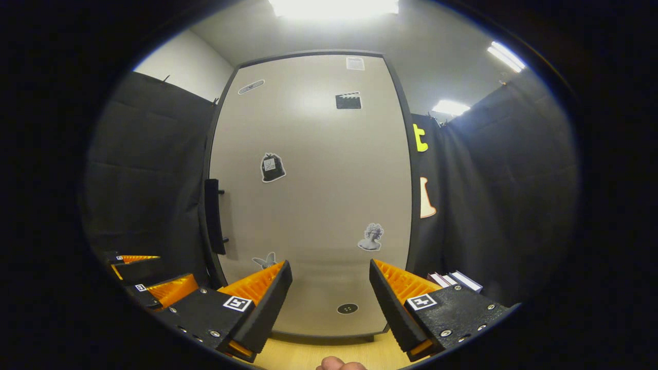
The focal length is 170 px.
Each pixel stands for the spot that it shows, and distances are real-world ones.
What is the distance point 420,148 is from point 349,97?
104.8 centimetres

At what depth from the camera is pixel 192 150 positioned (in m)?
0.74

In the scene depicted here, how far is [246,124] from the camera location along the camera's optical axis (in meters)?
0.27

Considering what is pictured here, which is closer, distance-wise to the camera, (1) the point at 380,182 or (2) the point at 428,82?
(1) the point at 380,182

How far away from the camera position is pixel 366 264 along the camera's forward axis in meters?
0.25

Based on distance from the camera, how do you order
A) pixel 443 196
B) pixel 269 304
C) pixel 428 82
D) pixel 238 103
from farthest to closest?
pixel 428 82, pixel 443 196, pixel 238 103, pixel 269 304

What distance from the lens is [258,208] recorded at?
261 mm

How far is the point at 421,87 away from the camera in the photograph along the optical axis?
1.19 m

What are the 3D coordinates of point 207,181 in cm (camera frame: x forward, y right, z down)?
(22.9, -21.4, -1.4)

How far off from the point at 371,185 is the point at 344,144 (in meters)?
0.09

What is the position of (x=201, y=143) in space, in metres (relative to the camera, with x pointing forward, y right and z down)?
(0.812, -0.863, -0.347)

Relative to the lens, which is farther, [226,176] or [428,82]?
[428,82]

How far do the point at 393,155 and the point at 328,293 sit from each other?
30.8 centimetres

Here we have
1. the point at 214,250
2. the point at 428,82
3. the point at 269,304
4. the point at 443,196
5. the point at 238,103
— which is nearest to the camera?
the point at 269,304

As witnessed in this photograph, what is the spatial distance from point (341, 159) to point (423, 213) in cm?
91.0

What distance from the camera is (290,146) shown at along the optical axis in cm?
26.1

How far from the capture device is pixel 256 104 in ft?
0.88

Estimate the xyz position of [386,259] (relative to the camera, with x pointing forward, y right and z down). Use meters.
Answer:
(0.250, 0.100, 0.141)

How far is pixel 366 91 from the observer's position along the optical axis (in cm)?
25.6

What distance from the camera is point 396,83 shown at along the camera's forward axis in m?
0.25

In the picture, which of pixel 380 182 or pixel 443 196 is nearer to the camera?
pixel 380 182

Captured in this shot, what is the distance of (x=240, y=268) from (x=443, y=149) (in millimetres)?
1148

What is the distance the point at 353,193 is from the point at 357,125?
0.13 meters
